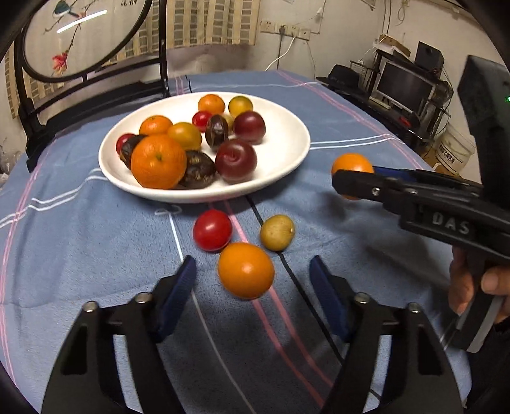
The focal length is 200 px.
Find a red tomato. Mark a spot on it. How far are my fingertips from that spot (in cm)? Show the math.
Where the fingertips would meet: pixel (251, 260), depth ≈ 13.1 cm
Red tomato: pixel (212, 230), depth ≈ 13.3 cm
Forward = object depth - fingertip depth = 13.3 - 13.1 = 0.2 cm
Right of the fingertips ≈ -2.7 cm
Down from the fingertips ≈ -2.0 cm
Distance = sqrt(forward^2 + right^2 + down^2) = sqrt(0.2^2 + (-2.7)^2 + (-2.0)^2) = 3.4 cm
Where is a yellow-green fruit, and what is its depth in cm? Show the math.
Location: (276, 232)
Edges: (265, 220), (289, 244)
Apparent size = sqrt((289 - 265)^2 + (244 - 220)^2) = 34 px
Physical size ≈ 2.5 cm
Depth = focal length * physical size / apparent size = 200 * 2.5 / 34 = 14.7 cm
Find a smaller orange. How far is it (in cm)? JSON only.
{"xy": [245, 270], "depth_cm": 11.0}
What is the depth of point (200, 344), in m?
0.100
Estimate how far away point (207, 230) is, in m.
0.133
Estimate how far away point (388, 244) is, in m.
0.159
